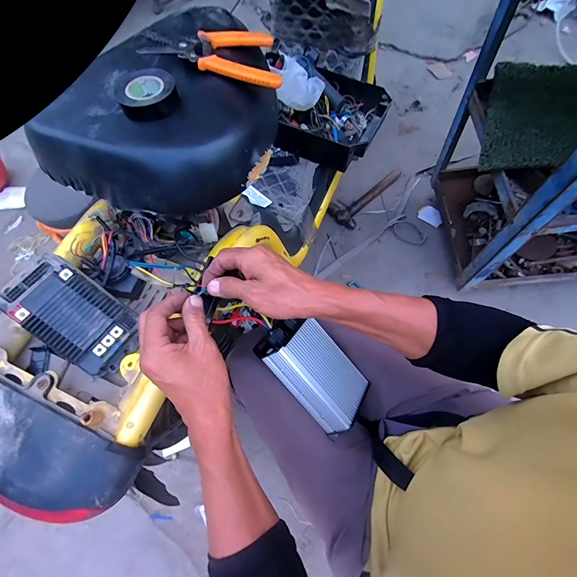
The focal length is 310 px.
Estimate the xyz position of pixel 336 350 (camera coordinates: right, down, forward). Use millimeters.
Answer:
(74, 97, 485)

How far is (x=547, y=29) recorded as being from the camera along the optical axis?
1.234 meters

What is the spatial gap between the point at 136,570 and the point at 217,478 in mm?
737

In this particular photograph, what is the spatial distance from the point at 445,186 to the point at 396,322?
814 mm

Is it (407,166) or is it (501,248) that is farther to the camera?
(407,166)

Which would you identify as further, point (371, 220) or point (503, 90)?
point (371, 220)

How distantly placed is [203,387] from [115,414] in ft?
0.411

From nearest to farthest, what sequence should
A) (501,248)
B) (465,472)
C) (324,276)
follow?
(465,472) → (501,248) → (324,276)

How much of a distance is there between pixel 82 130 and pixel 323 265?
2.553 ft

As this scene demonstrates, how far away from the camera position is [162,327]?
31.8cm

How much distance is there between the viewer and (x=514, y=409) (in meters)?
0.324

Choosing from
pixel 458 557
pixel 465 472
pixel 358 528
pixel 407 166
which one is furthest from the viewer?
pixel 407 166

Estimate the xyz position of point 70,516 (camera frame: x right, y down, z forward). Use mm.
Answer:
(-221, 232, 316)

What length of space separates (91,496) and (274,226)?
451 mm

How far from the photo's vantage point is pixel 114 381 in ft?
1.344

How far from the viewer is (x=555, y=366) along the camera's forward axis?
274 mm

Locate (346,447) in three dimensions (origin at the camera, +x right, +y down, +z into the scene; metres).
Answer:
(0.087, 0.240, 0.467)

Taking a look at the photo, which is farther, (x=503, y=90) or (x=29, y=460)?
(x=503, y=90)

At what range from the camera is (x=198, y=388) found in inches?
12.16

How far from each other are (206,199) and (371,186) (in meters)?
0.912

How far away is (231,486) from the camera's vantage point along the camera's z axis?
300mm

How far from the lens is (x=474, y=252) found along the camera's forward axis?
3.016 ft

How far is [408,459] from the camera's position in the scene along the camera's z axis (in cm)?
42.5
